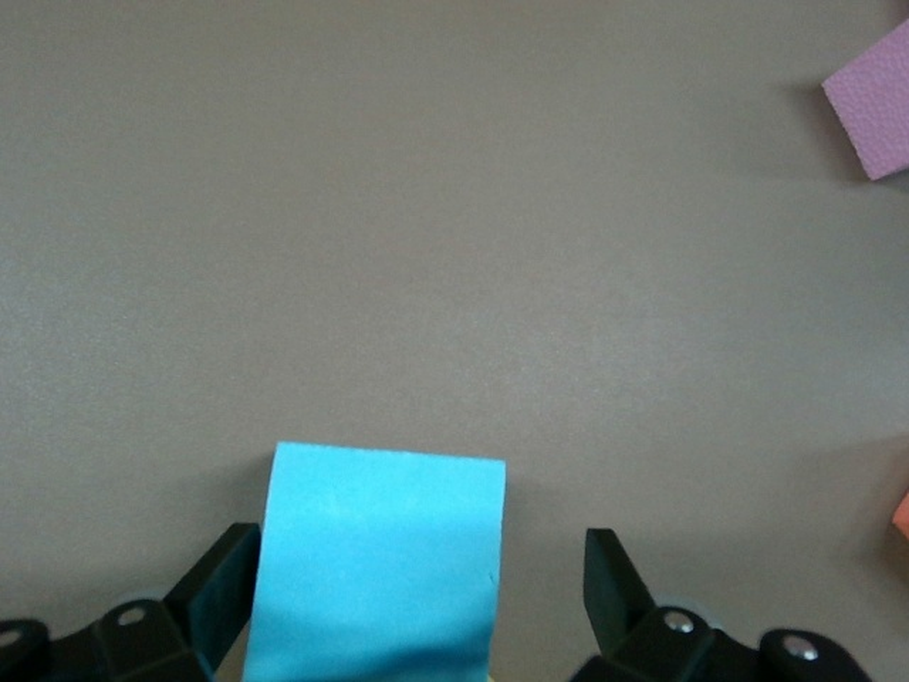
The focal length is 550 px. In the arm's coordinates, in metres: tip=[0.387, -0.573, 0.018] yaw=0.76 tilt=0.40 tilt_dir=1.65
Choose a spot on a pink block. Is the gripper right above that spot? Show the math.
Pink block: pixel (869, 91)
Going straight down, the gripper lands at: (424, 555)
Gap right in the image ≈ 0.228 m
Gap up in the image ≈ 0.204 m
Image right, in the arm's axes = (cos(yaw), sin(yaw)) = (cos(0.76), sin(0.76)) = (0.725, 0.689)
Image up, in the arm's axes = (-sin(yaw), cos(yaw)) = (-0.689, 0.725)
Move = gap right * image right + gap up * image up = 0.228 * (0.725, 0.689) + 0.204 * (-0.689, 0.725) = (0.025, 0.305) m
Target = tip + move = (0.387, -0.573) + (0.025, 0.305) = (0.412, -0.268) m
Distance to move = sqrt(0.025^2 + 0.305^2) = 0.306 m
Lined up (within 0.02 m)? 0.306 >= 0.02, so no
